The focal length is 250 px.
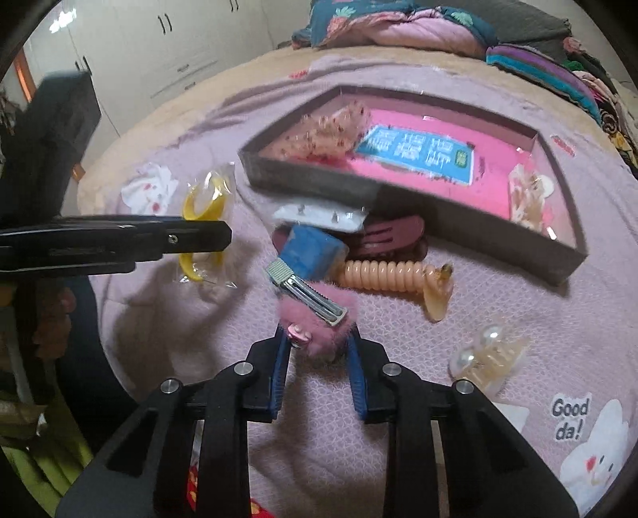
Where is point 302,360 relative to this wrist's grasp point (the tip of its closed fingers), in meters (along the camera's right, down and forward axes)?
(-0.010, 0.020, 0.004)

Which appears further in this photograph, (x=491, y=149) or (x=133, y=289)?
(x=491, y=149)

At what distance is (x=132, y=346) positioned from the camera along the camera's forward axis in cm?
15.8

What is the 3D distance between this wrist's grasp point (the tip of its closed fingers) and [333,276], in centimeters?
3.5

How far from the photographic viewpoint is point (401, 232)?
0.150 m

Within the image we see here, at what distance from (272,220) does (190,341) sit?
4.50 inches

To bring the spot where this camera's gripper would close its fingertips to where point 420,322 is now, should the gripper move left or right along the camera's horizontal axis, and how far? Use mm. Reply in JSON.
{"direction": "right", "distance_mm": 60}

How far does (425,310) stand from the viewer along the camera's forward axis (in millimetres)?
136

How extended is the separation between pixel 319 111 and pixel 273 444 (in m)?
0.352

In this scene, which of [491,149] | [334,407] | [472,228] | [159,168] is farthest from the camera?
[159,168]

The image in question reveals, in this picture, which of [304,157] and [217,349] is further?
[304,157]

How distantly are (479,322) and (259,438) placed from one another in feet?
0.487

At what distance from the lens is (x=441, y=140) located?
22.7 cm

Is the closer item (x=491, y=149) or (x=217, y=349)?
(x=217, y=349)

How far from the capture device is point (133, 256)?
82 mm

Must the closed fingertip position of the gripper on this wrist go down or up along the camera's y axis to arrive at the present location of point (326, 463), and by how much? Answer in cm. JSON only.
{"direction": "down", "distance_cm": 7.2}

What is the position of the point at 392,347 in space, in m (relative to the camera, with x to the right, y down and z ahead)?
(0.043, 0.048, 0.128)

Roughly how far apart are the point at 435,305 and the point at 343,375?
0.067m

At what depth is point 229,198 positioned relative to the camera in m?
0.150

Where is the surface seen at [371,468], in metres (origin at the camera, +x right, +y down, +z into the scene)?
(0.028, 0.108, 0.091)

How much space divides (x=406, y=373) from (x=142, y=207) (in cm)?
35.9

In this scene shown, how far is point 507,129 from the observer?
0.699 ft

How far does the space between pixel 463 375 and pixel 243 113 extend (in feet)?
1.534

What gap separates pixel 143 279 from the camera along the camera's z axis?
0.635 ft

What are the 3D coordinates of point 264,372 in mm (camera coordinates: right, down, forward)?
(-18, 38, 77)

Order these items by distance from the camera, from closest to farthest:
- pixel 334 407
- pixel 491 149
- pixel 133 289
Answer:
pixel 334 407 < pixel 133 289 < pixel 491 149

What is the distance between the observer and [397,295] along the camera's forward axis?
5.72 inches
